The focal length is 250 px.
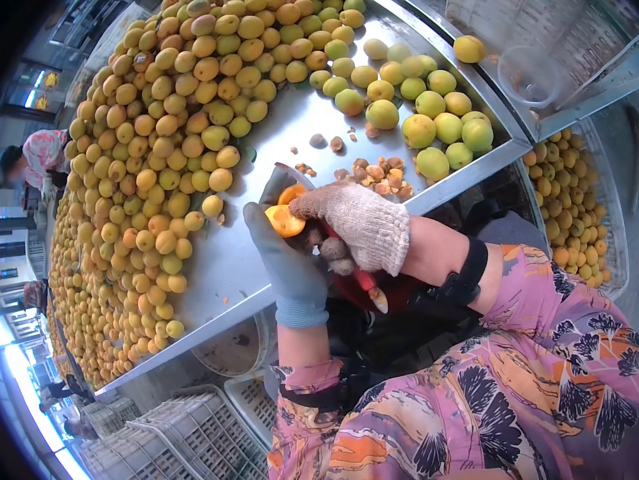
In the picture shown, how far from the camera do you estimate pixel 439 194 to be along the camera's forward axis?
267mm

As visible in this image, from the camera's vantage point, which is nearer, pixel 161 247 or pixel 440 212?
pixel 161 247

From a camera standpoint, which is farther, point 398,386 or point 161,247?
point 161,247

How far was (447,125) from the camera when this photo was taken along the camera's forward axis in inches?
10.74

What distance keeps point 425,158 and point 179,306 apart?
21.71 inches

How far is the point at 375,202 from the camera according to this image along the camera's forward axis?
206mm

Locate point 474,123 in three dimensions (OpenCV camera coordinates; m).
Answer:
(0.189, -0.149, 0.237)

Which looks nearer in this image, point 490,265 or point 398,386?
point 490,265

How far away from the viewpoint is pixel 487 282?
0.180 m

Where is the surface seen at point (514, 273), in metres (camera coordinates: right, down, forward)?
(0.179, 0.029, 0.173)

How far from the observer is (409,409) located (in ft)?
0.643

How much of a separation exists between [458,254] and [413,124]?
18.7 centimetres

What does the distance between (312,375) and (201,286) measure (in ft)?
1.006

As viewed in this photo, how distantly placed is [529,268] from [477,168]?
0.145m

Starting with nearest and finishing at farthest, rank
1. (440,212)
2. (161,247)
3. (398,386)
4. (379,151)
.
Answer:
(398,386)
(379,151)
(161,247)
(440,212)

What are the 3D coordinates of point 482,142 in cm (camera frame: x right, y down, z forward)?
(20.4, -12.8, 24.6)

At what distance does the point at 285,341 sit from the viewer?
0.257m

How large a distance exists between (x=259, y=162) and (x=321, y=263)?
22.3 centimetres

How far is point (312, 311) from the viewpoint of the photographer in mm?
245

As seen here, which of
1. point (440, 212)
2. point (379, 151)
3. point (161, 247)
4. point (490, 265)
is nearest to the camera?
point (490, 265)

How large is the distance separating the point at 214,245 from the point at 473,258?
0.411 m

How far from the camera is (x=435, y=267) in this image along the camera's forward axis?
0.200 meters

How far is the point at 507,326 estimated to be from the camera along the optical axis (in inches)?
7.41
